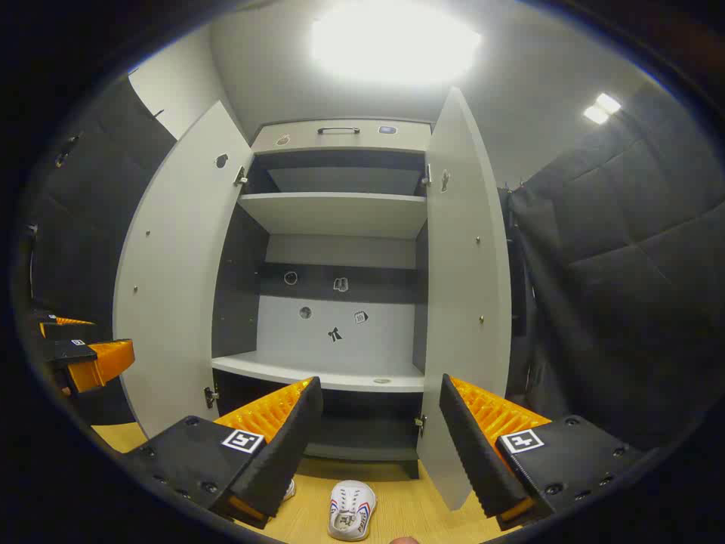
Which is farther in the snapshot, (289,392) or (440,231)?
(440,231)

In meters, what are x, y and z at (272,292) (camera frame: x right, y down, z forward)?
(-0.283, 0.069, 0.714)

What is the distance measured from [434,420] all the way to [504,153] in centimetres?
162.4

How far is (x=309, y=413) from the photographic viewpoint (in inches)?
4.44

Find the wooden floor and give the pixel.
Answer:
[418,514]

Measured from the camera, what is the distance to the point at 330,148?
0.542 m

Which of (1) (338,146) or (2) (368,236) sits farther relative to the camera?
(2) (368,236)

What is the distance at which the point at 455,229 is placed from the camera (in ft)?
1.075

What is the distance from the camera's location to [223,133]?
1.221 ft

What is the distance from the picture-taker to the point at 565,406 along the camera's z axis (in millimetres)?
553

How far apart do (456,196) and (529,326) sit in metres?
0.903

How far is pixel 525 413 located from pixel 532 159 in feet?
5.361

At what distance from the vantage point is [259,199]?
533 mm

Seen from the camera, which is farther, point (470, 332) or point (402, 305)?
point (402, 305)

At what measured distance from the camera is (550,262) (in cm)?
79.2

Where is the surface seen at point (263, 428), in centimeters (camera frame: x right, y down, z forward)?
(-4.5, 7.6, 7.8)

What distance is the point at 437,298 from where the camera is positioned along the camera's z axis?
16.04 inches

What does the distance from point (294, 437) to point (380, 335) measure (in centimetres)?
62.2
